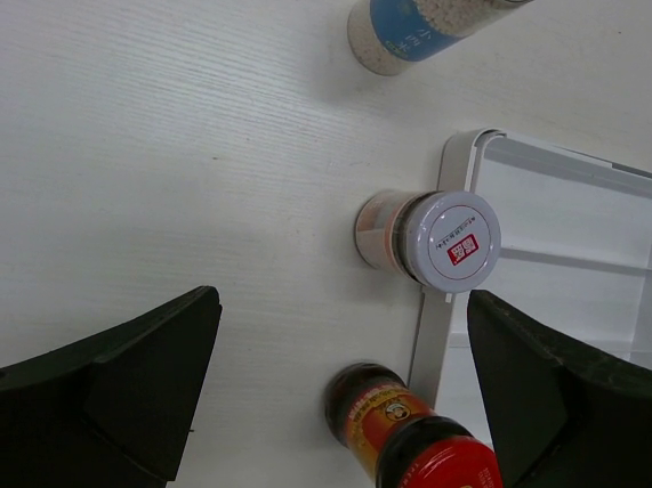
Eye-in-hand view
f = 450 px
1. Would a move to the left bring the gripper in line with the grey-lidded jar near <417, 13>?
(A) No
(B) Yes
A
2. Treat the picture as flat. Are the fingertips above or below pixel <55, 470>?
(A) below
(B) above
B
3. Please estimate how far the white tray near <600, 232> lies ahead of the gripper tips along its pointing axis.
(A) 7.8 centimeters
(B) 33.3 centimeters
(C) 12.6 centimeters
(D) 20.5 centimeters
D
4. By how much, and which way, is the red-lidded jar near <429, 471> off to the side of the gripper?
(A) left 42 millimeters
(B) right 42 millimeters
B
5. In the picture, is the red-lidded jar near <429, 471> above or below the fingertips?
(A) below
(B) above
A
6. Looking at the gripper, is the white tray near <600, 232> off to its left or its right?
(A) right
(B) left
A
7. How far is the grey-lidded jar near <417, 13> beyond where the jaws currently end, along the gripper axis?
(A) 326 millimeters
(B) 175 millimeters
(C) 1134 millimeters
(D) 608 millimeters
B
